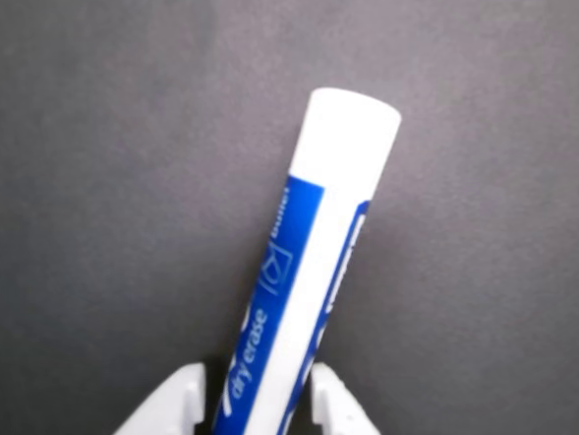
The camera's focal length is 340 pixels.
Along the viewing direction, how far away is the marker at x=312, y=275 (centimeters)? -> 6.3 cm
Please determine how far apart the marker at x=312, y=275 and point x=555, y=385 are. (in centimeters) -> 6.5 cm
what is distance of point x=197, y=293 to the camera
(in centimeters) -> 8.7 cm
